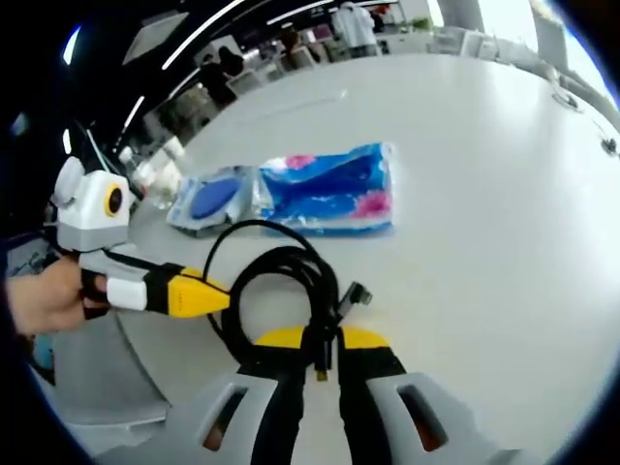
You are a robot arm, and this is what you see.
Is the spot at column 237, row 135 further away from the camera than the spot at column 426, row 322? Yes.
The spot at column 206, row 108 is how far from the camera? 3.352m.
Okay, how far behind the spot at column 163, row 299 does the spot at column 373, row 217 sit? 0.056m.
